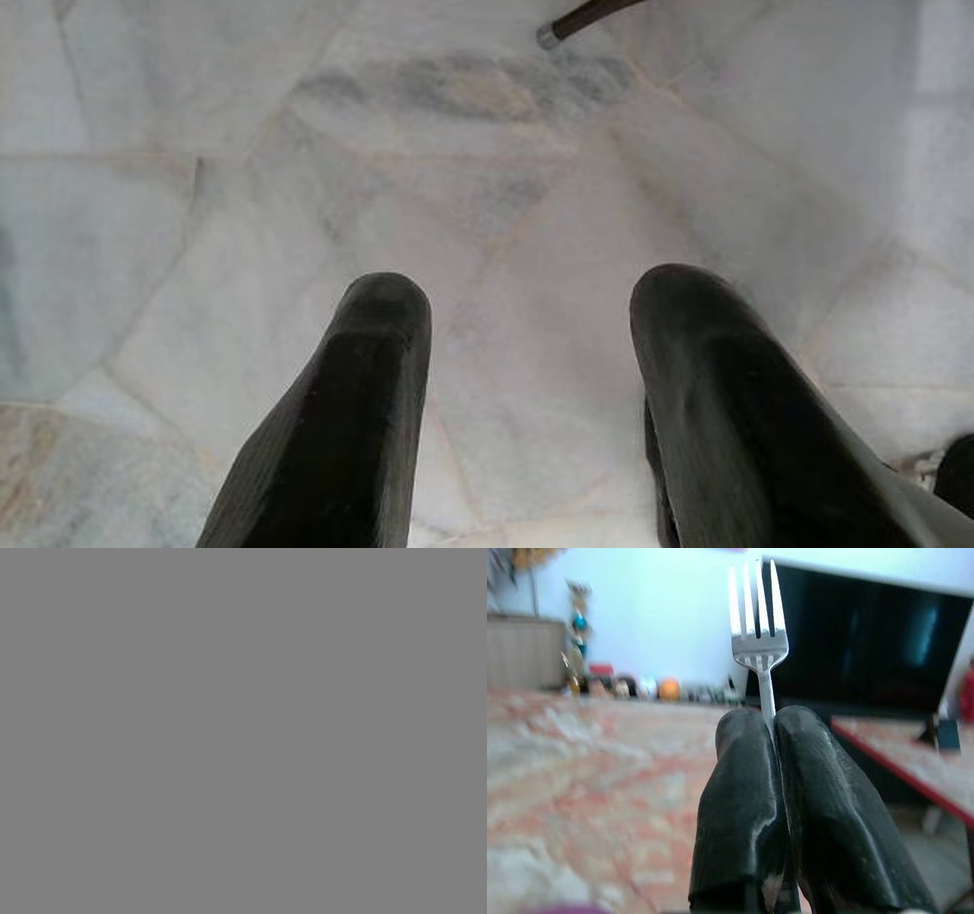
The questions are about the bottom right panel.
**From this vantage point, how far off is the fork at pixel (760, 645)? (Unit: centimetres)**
11.9

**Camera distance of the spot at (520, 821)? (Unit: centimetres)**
30.2

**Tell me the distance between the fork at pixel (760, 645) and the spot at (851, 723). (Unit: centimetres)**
79.0

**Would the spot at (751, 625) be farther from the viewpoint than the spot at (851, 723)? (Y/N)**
N

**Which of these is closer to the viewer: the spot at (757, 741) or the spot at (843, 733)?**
spot at (757, 741)

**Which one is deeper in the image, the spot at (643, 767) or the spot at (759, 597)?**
spot at (643, 767)

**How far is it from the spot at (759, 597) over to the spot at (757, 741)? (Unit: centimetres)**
7.7

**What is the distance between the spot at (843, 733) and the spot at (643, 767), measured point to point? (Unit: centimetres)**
57.9

